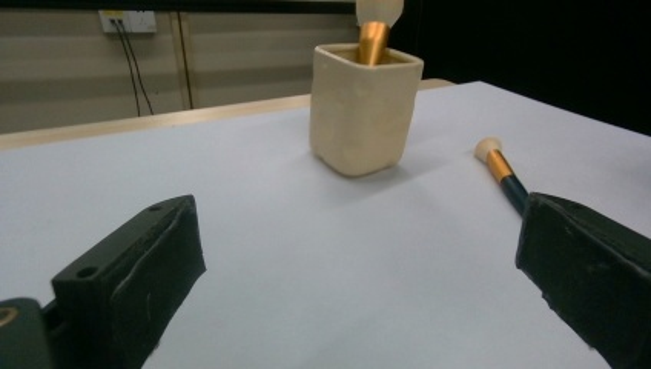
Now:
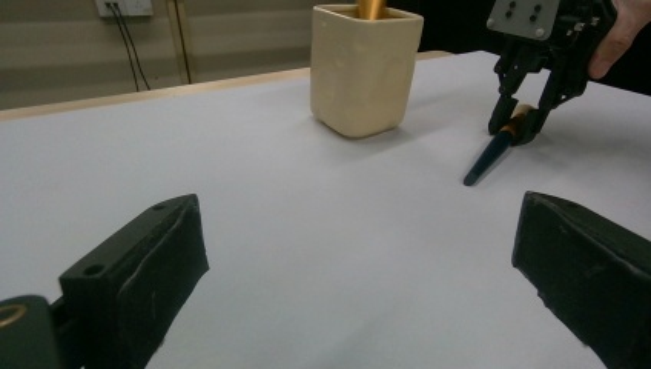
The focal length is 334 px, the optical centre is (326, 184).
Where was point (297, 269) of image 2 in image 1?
[291, 326]
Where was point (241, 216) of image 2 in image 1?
[236, 263]
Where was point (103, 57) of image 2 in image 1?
[105, 72]
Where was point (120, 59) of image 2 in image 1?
[122, 73]
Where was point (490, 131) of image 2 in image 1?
[489, 171]
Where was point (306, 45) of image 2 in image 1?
[308, 66]
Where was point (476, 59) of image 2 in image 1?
[475, 90]
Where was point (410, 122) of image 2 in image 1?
[409, 159]
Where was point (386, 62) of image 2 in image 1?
[385, 105]
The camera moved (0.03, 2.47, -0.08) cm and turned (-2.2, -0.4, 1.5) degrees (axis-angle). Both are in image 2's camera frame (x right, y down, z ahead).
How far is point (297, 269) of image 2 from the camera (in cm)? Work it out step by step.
In image 1: (291, 326)
Lens distortion: small
With the camera's turn undone = (291, 326) rotated by (2.2, 0.4, -1.5) degrees = (297, 312)
Disparity in y = 312 − 269 = 43 px
Pixels from centre = 312 − 184 = 128 px
Depth = (focal length × move down − pixels from centre × move ahead) ÷ disparity = (334 × 2.47 − 128 × (-0.08)) ÷ 43 = (824.98 − (-10.24)) ÷ 43 = 835.22 ÷ 43 = 19.4 cm
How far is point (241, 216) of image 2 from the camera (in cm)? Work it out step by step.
In image 1: (236, 263)
Lens distortion: small
With the camera's turn undone = (236, 263) rotated by (2.2, 0.4, -1.5) degrees = (241, 252)
Disparity in y = 252 − 216 = 36 px
Pixels from centre = 252 − 184 = 68 px
Depth = (focal length × move down − pixels from centre × move ahead) ÷ disparity = (334 × 2.47 − 68 × (-0.08)) ÷ 36 = (824.98 − (-5.44)) ÷ 36 = 830.42 ÷ 36 = 23.1 cm
